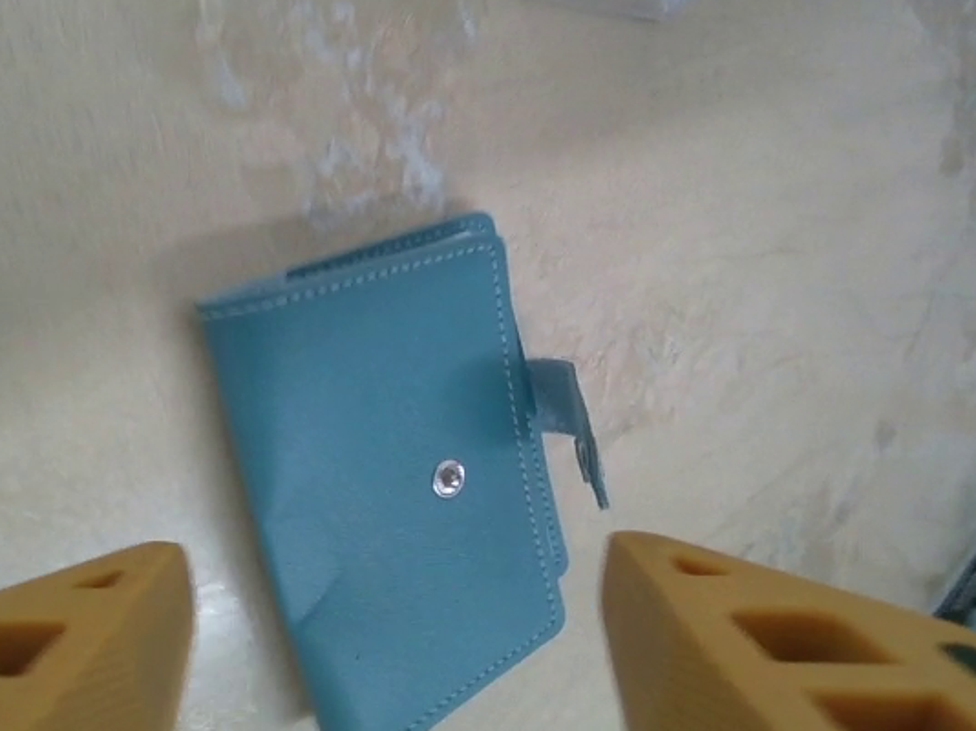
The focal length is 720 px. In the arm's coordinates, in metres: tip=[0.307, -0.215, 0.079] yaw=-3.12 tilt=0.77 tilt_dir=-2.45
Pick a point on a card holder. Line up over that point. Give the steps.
Card holder: pixel (384, 459)
Where the gripper would land: (200, 472)
Gap right in the picture ≈ 0.033 m
Gap up in the picture ≈ 0.001 m
Picture right, in the arm's axes = (cos(yaw), sin(yaw)) = (cos(-3.12), sin(-3.12)) = (-1.000, -0.022)
Picture up, in the arm's axes = (-sin(yaw), cos(yaw)) = (0.022, -1.000)
Move = gap right · picture right + gap up · picture up = 0.033 · (-1.000, -0.022) + 0.001 · (0.022, -1.000) = (-0.033, -0.002) m
Target = tip + move = (0.307, -0.215) + (-0.033, -0.002) = (0.274, -0.217) m
Distance to move = √((-0.033)² + (-0.002)²) = 0.033 m
Lined up to begin with (within 0.02 m)? 0.033 ≥ 0.02, so no
